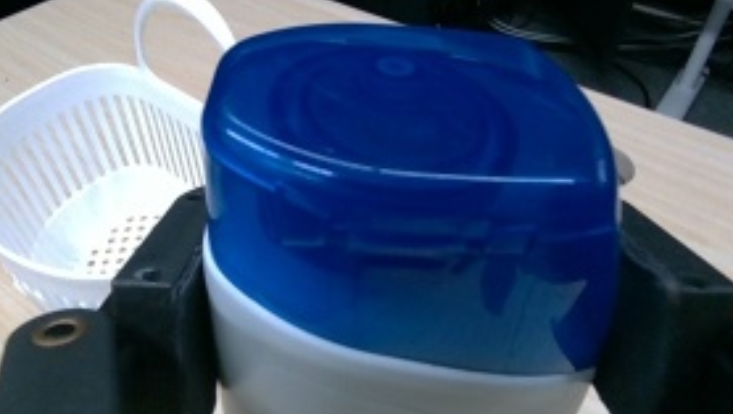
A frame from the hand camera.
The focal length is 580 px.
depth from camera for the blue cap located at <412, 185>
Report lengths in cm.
6.1
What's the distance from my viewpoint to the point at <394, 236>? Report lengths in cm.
6.2
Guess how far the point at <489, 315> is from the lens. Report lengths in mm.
66
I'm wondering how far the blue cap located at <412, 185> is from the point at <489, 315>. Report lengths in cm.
1.8
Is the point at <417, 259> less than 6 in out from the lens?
Yes
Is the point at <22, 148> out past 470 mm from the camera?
No
